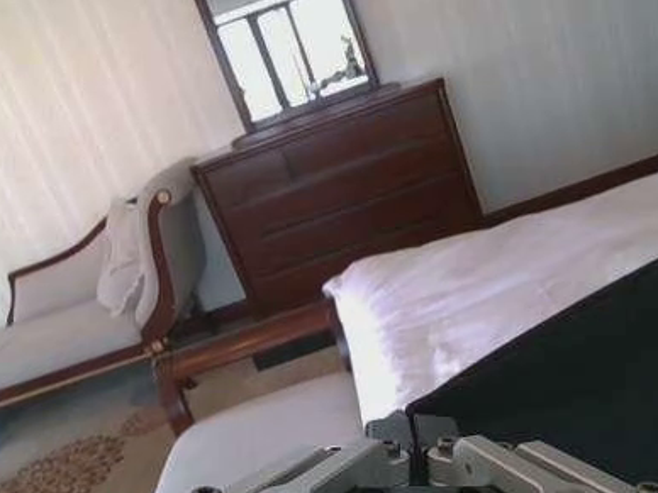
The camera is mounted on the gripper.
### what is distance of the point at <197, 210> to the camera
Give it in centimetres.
around 344.8 cm

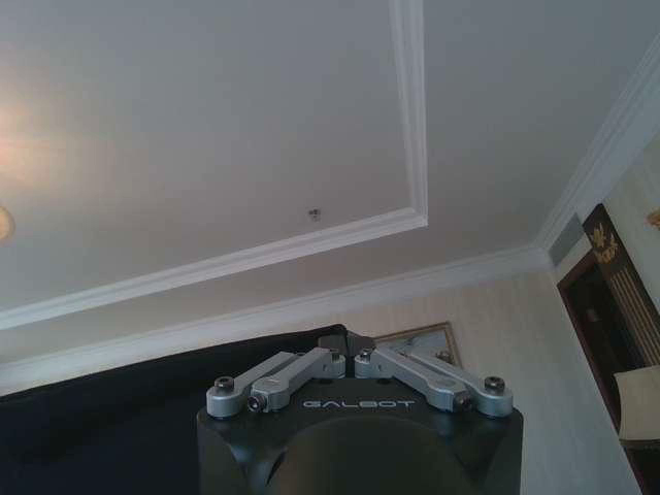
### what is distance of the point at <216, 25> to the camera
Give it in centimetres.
around 142.2 cm

